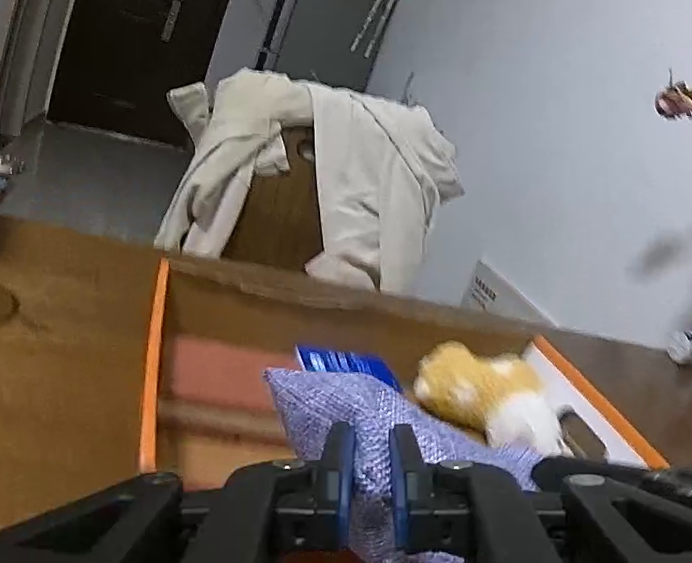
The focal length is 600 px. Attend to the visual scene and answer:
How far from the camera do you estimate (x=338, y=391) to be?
0.549 feet

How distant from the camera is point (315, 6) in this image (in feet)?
9.088

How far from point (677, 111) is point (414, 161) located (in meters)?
0.522

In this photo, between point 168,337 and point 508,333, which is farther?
point 508,333

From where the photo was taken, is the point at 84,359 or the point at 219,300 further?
the point at 219,300

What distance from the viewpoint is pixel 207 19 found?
4.139m

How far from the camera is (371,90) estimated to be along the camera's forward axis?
114.59 inches

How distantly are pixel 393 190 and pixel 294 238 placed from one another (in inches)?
8.44

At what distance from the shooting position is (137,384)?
1.260 ft

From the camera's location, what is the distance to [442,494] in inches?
3.95

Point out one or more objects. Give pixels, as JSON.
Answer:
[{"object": "lavender woven cloth pouch", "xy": [343, 408]}]

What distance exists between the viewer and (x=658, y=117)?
112.4 centimetres

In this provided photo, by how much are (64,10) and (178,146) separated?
140.0 cm

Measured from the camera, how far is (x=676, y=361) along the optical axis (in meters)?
0.831

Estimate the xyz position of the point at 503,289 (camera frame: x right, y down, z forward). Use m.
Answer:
(0.415, 0.021, 1.557)

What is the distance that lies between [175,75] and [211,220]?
3.606m

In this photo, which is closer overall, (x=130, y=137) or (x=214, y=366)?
(x=214, y=366)

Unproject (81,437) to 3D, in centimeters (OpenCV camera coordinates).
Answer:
(-15.3, 8.9, 31.6)
